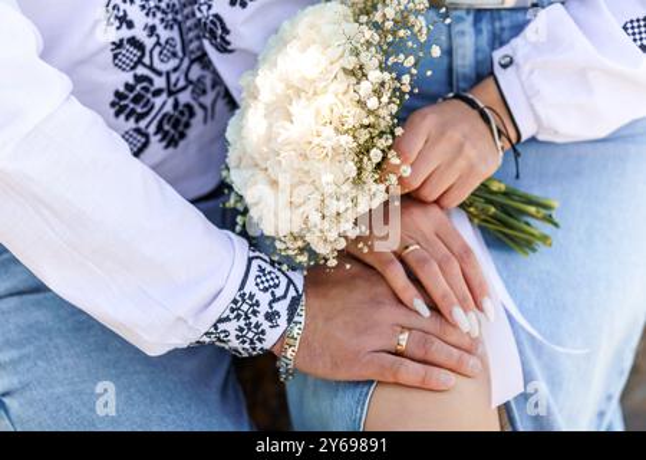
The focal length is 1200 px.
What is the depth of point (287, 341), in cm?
115.0
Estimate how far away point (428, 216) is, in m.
1.168
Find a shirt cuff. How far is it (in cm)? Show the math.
Pixel: (257, 308)
Opposite edges: (228, 350), (286, 269)
Apparent span = √((286 − 228)² + (350 − 269)²) = 100 px
Physical span ≈ 9.3 cm
Distance = focal length × physical span / apparent span = 1200 × 9.3 / 100 = 111.6 cm
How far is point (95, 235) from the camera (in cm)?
106.2
